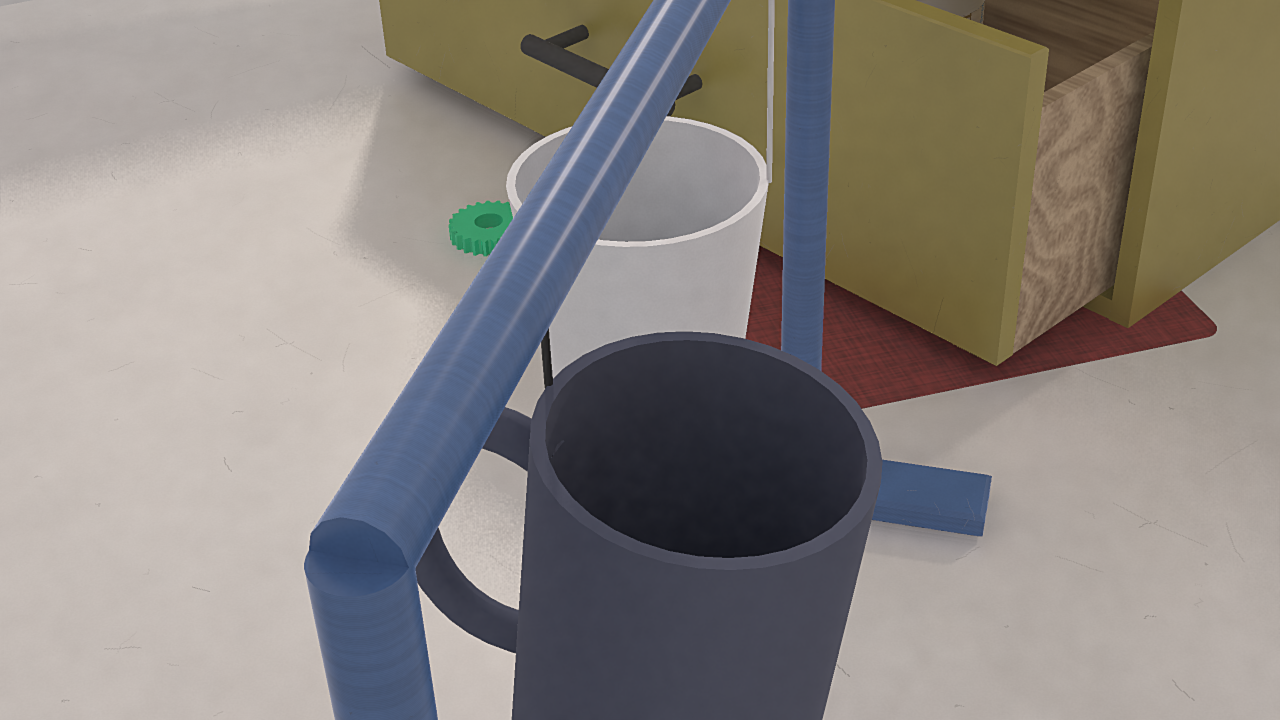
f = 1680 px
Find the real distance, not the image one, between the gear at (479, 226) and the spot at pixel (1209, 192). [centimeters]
That's roughly 37.2 cm.
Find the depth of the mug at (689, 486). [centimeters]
It's roughly 38.2 cm from the lens.
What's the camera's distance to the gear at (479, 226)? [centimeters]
90.2 cm from the camera.
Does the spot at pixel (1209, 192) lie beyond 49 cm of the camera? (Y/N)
Y
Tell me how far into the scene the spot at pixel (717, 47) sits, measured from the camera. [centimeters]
Somewhere near 81.5 cm.
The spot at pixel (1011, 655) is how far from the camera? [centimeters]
Roughly 63.8 cm from the viewpoint.
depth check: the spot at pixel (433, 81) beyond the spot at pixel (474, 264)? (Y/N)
Y
